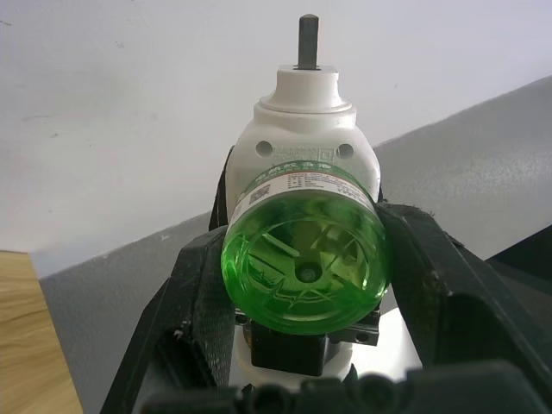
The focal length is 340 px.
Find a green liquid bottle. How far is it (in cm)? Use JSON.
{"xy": [305, 250], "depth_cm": 8.6}
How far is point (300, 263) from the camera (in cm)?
8.7
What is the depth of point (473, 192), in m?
0.632
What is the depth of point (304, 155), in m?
0.106
